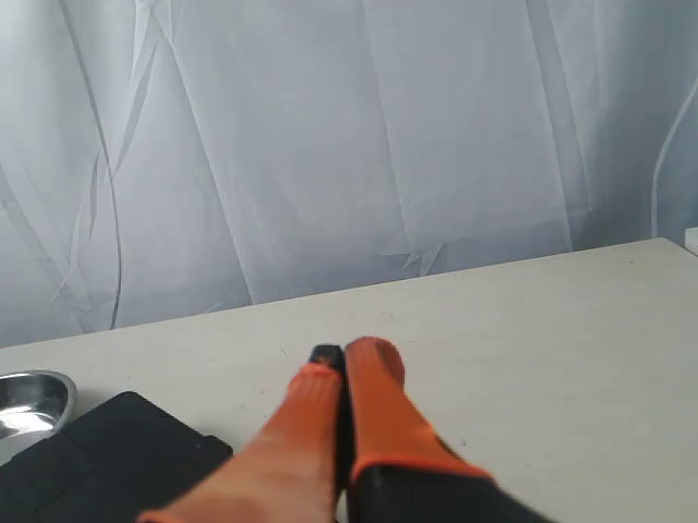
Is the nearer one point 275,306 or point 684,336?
point 684,336

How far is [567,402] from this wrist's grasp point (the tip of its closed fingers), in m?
0.37

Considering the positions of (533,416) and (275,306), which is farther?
(275,306)

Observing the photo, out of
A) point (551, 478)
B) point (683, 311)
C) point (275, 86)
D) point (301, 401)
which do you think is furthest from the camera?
point (275, 86)

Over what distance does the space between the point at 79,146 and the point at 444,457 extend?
76.4cm

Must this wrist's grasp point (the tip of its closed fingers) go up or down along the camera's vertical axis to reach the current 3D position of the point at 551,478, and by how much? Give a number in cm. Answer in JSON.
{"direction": "down", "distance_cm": 12.9}

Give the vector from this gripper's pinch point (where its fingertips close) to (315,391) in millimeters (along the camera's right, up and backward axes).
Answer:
(-5, 5, 26)

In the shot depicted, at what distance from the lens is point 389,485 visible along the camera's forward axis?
6.7 centimetres

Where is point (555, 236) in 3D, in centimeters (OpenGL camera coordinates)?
(29.3, 0.4, -76.0)

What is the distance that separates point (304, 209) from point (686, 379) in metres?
0.48

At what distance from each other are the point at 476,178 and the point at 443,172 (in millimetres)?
45

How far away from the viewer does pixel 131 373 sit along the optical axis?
60.4 centimetres

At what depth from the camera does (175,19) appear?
671 millimetres

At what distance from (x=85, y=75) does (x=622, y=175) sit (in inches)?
28.16

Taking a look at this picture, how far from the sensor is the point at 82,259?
0.77 metres

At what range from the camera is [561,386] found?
449mm

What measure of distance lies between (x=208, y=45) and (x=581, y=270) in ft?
1.74

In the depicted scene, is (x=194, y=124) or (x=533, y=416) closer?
(x=533, y=416)

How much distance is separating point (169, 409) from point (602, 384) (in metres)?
0.39

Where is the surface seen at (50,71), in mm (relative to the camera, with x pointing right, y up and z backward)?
(-379, 215, -694)

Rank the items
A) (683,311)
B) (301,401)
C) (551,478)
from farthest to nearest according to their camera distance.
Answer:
(683,311), (551,478), (301,401)

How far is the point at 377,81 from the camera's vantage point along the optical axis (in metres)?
0.69

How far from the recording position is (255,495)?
0.212ft

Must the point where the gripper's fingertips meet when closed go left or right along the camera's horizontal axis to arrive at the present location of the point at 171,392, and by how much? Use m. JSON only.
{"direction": "left", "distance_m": 0.178}

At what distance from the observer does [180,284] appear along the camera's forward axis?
78.3 centimetres

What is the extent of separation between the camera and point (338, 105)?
704 mm

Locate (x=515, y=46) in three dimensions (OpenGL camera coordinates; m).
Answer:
(0.209, 0.241, -0.675)
